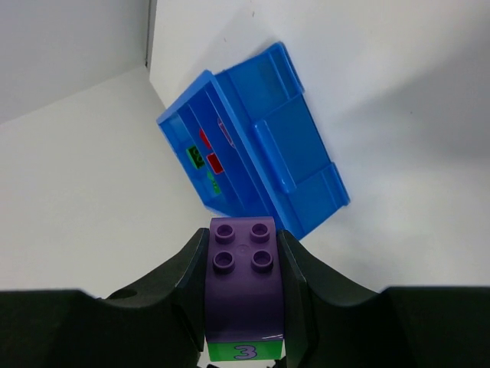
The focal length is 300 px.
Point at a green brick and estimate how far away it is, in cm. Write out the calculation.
Pixel: (193, 152)
Edge pixels: (190, 147), (200, 166)
Size in the image = √((200 - 190)² + (166 - 147)²) = 21 px
True size ≈ 4.2 cm
Distance = focal length × true size / size in the image = 300 × 4.2 / 21 = 60.0 cm
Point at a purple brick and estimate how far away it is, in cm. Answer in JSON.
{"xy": [243, 307], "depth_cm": 11.4}
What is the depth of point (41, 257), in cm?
76.5
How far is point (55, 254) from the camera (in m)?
0.775
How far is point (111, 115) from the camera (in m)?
0.832
